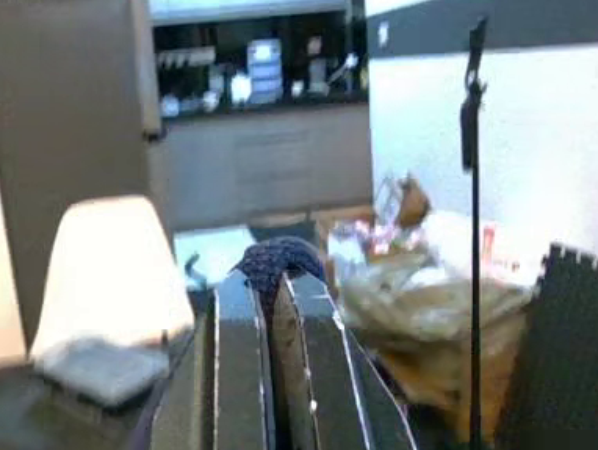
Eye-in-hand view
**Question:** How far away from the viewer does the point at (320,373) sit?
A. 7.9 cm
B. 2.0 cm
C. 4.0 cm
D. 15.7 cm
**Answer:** A

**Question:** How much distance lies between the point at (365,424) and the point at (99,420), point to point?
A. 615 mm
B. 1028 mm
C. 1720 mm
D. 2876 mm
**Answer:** A

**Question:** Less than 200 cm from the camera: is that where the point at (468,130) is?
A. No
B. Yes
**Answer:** B

